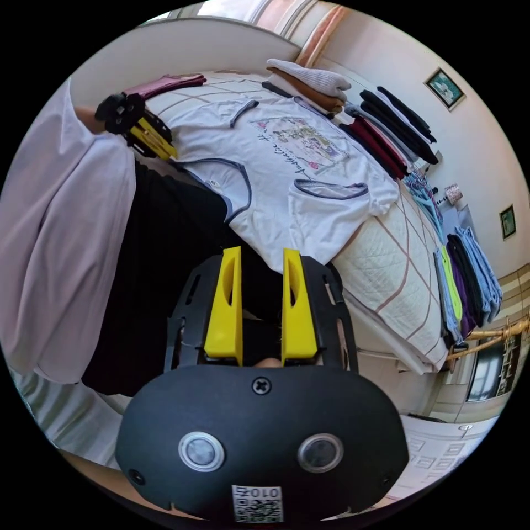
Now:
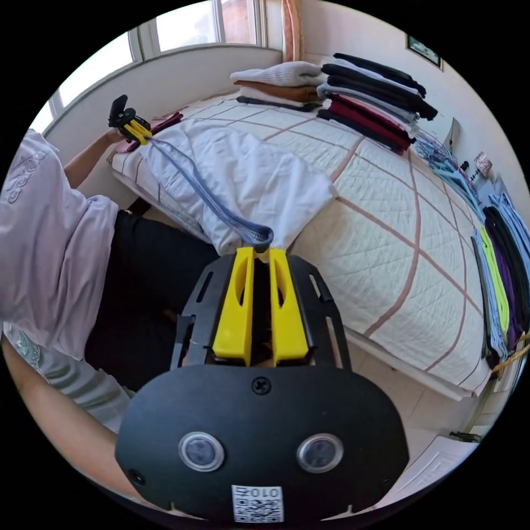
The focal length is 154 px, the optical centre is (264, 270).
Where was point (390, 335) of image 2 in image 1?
[390, 312]
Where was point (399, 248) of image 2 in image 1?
[400, 255]
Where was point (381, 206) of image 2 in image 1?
[391, 225]
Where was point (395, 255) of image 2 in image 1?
[398, 260]
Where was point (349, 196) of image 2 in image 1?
[377, 214]
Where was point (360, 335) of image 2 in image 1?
[371, 312]
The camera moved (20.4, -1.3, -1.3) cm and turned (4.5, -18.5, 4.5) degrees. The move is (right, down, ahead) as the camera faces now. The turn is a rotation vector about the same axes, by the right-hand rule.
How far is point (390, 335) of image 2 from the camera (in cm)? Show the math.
In image 1: (390, 312)
Lens distortion: too large to triangulate
Estimated depth ≈ 19.9 cm
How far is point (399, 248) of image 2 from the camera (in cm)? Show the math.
In image 1: (400, 255)
Lens distortion: too large to triangulate
Estimated depth ≈ 19.3 cm
